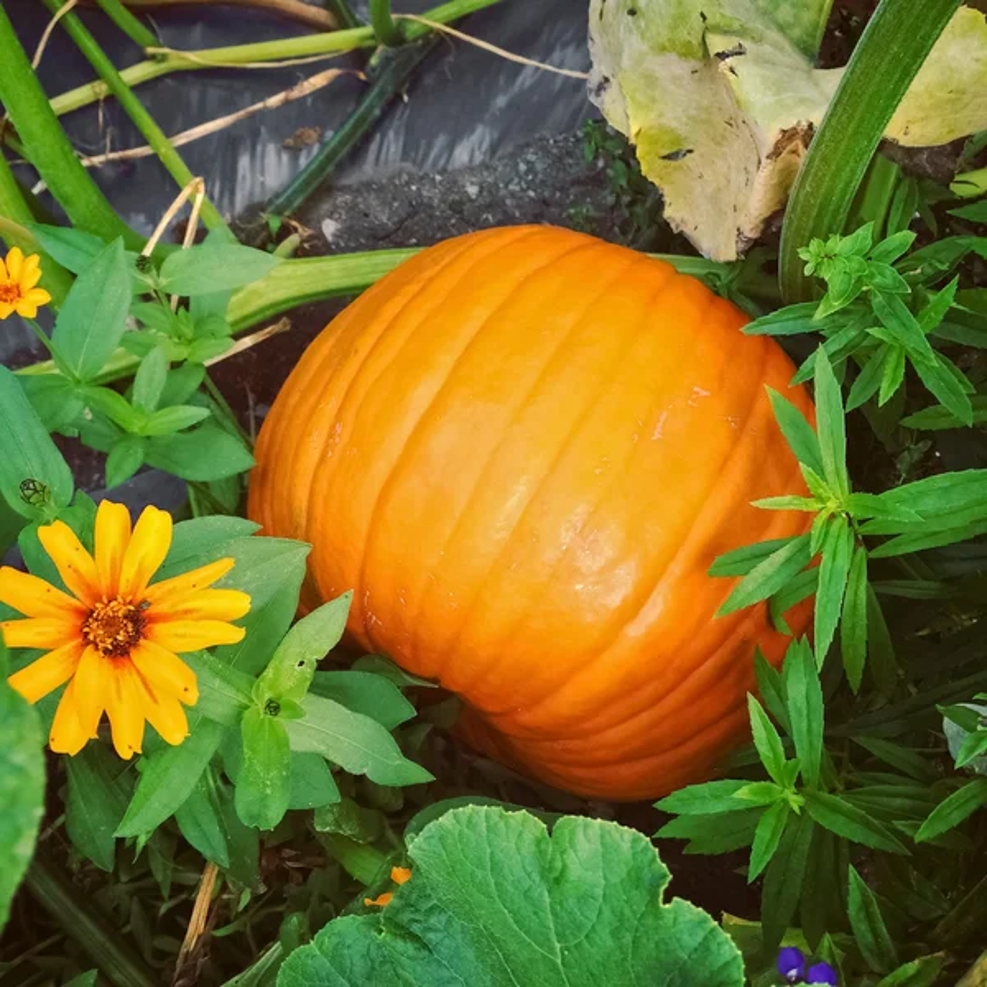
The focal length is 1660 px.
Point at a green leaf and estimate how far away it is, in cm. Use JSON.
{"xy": [856, 620], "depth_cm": 60.5}
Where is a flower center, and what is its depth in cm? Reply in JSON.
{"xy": [115, 627], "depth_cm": 50.2}
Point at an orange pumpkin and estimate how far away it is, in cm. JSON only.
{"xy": [542, 499], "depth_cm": 64.9}
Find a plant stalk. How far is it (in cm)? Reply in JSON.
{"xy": [352, 125], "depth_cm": 91.4}
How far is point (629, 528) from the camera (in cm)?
64.7
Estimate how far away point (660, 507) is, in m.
0.648
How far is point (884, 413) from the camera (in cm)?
68.0
